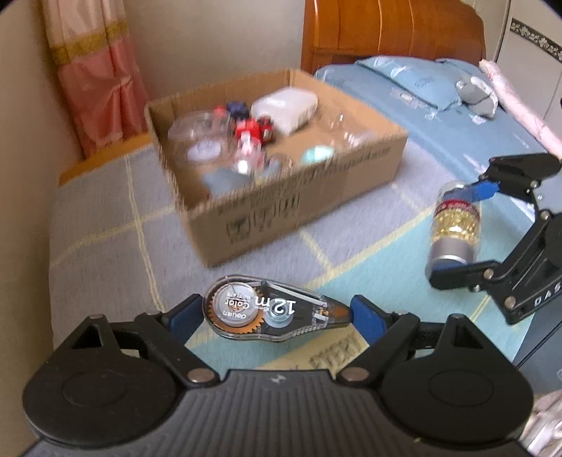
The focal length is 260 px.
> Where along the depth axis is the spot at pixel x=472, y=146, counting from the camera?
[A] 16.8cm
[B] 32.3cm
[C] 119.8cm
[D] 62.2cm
[D] 62.2cm
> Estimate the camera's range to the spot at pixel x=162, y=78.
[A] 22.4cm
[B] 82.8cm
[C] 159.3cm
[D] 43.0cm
[B] 82.8cm
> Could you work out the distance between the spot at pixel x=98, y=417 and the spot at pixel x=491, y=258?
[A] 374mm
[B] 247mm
[A] 374mm
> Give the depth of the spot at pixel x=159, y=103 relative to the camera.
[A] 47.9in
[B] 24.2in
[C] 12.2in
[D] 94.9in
[C] 12.2in
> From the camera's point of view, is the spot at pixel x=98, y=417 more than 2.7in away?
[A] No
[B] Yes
[A] No
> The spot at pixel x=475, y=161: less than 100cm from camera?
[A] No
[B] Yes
[B] Yes
